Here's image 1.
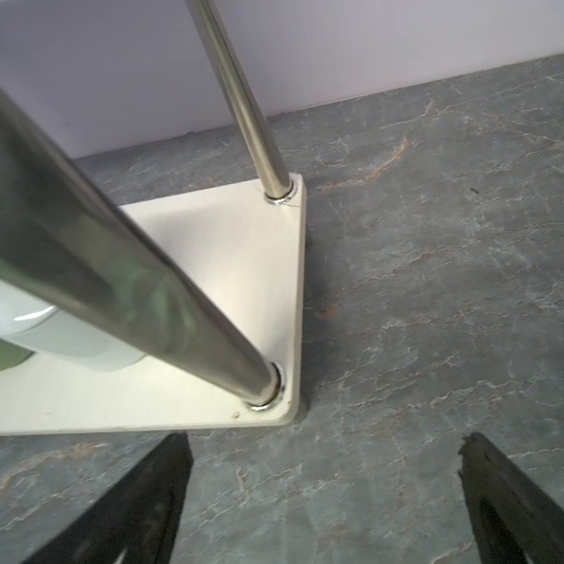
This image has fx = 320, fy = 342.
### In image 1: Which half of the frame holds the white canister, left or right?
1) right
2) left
2) left

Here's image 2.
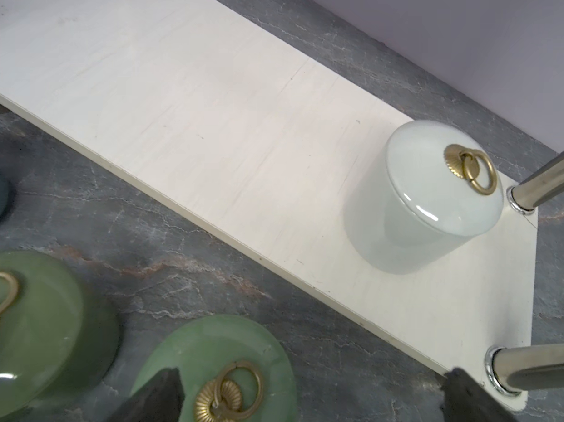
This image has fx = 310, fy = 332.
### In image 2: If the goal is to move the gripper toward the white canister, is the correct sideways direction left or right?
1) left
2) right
2) right

